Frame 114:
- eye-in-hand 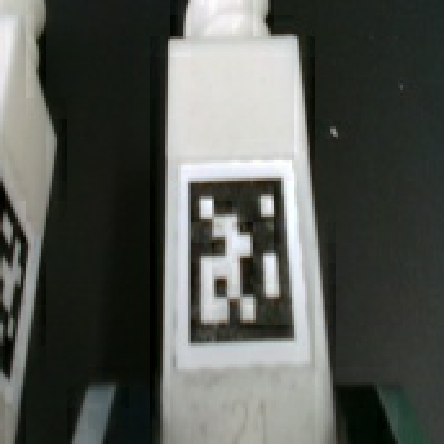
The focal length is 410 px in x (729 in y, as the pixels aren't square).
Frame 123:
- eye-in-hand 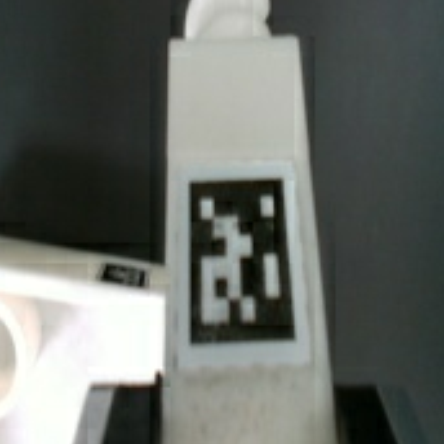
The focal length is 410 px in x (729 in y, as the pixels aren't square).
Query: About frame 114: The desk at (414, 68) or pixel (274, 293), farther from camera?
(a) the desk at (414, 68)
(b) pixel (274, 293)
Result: (a)
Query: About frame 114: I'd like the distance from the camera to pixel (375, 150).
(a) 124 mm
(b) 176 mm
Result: (a)
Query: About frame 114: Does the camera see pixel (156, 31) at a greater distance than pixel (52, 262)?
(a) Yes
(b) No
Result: (a)
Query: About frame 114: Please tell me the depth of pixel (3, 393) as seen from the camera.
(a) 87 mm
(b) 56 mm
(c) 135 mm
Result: (a)
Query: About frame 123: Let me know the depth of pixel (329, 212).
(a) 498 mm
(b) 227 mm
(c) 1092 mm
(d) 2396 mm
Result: (b)
